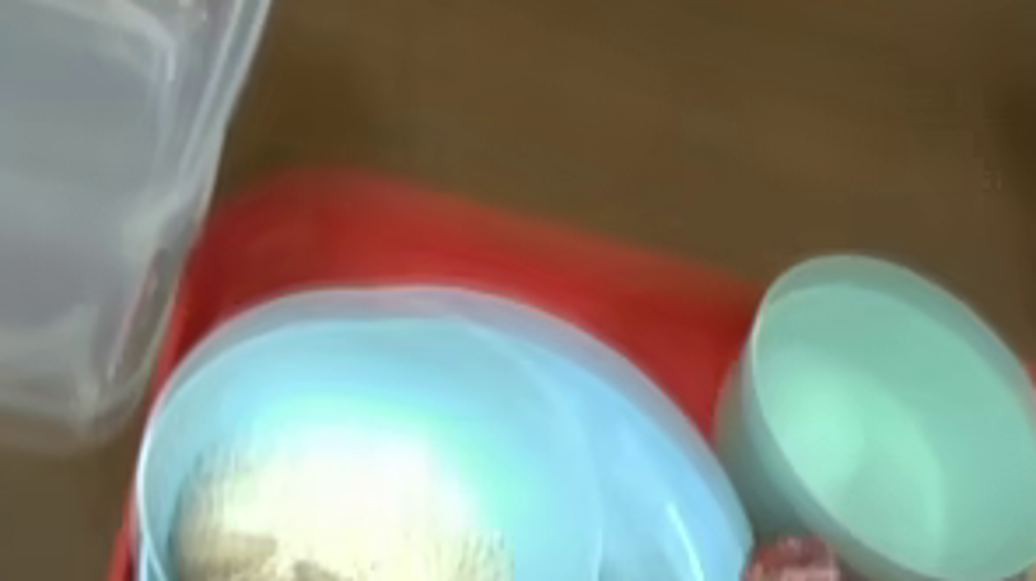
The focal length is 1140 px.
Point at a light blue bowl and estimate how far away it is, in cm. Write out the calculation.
Location: (330, 372)
Edges: (138, 525), (600, 525)
Size in the image = 600 - 138 = 462 px
Real size ≈ 12.4 cm
Distance from the camera = focal length * real size / size in the image = 1140 * 12.4 / 462 = 30.6 cm
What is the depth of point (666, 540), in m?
0.358
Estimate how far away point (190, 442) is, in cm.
30.5
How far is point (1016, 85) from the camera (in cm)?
58.3
